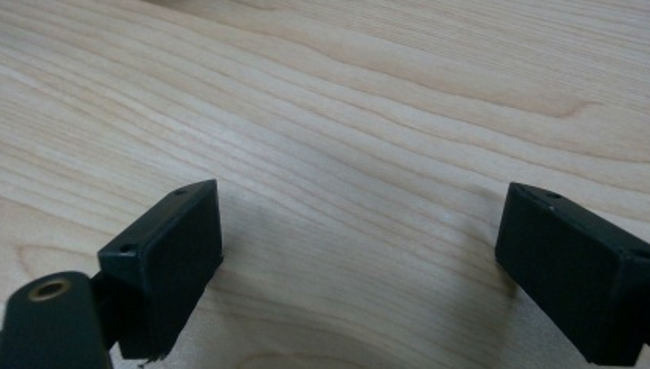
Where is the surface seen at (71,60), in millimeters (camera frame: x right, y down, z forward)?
(-105, -51, 139)

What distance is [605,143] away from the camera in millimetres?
118

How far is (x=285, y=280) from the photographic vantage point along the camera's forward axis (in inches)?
3.82

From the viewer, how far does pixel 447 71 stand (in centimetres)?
13.5

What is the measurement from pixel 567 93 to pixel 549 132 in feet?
0.07

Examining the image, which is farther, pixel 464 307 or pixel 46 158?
pixel 46 158

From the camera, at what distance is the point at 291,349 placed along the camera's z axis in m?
0.09

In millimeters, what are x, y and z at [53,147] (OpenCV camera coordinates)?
(-96, -13, 119)

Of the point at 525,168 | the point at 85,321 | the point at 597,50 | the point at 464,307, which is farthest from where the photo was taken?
the point at 597,50

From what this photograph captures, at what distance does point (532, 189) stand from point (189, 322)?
0.10 m

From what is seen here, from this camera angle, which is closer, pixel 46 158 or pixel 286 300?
pixel 286 300

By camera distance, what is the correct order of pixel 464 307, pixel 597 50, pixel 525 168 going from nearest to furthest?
1. pixel 464 307
2. pixel 525 168
3. pixel 597 50

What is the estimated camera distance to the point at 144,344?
2.44 inches

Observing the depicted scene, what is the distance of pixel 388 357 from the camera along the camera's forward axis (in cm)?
8.8

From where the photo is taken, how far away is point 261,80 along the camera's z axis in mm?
133

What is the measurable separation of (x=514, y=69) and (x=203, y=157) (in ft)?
0.41

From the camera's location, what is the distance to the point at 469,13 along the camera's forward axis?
15.1cm

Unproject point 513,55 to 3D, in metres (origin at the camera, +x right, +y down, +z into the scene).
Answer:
(0.077, -0.053, 0.138)

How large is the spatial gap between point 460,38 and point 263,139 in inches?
3.73

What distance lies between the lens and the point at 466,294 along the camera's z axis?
9.5 cm

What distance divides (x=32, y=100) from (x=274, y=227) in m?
0.11

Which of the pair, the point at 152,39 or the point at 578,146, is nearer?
the point at 578,146

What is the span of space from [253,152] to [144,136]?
4.1 centimetres
